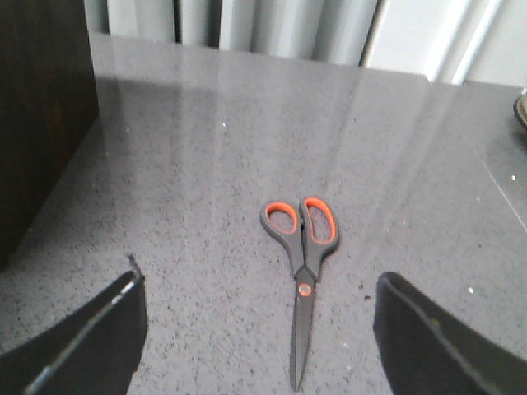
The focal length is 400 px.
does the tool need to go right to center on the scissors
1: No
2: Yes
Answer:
2
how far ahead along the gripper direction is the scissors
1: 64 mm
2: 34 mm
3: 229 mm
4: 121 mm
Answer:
3
